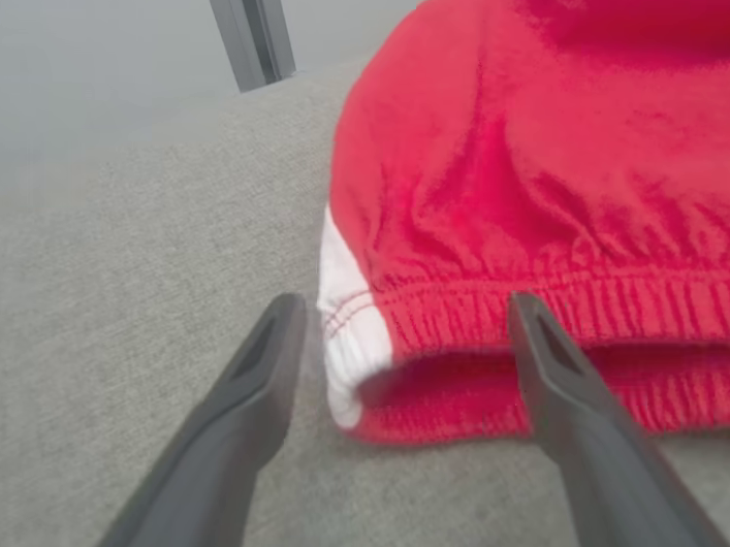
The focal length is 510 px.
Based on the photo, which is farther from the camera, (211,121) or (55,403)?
(211,121)

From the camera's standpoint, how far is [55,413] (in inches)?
5.51

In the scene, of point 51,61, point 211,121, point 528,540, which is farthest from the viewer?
point 51,61

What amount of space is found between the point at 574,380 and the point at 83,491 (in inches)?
4.33

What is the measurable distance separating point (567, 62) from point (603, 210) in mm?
70

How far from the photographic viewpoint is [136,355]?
14.9 centimetres

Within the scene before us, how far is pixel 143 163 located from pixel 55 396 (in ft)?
0.401

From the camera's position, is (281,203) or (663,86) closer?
(663,86)

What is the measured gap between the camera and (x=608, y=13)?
0.156 m

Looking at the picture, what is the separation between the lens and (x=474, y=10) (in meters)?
0.162

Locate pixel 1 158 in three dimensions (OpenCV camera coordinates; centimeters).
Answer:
(-32.6, -10.4, 48.0)

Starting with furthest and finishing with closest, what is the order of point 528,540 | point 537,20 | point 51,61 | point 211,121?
point 51,61 → point 211,121 → point 537,20 → point 528,540

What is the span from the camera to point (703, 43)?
14.8 cm

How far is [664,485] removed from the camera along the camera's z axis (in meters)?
0.061

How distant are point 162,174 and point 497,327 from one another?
167mm

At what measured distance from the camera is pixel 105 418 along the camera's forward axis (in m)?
0.136

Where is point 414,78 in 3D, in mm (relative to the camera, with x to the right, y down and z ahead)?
(15, -59, 152)

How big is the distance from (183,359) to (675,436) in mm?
124

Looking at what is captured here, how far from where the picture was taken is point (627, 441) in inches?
2.65

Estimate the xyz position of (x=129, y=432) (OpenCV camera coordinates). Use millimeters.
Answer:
(-56, 38, 132)

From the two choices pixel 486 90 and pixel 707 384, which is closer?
pixel 707 384

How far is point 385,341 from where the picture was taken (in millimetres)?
115

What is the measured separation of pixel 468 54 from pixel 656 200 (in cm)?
7.3
